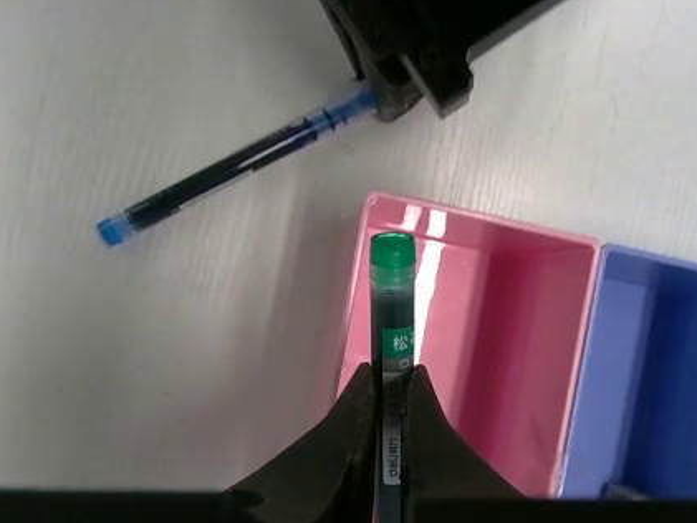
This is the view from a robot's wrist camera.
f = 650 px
Depth of the pink tray @ x=504, y=333 from the viewer (millimetres)? Answer: Its depth is about 243 mm.
At what distance from the camera does the blue tray @ x=686, y=383 appear (millimetres)? Answer: 242 mm from the camera.
Along the viewing direction, how far away is the dark-green pen @ x=389, y=292 (millimetres)? Answer: That's 118 mm.
Please tell me whether point x=557, y=490 or point x=173, y=235 is farther from the camera. Answer: The farther one is point x=173, y=235.
Work out how far point x=187, y=437 is from the camera's viewpoint. (in millimetres) Answer: Roughly 246 mm.
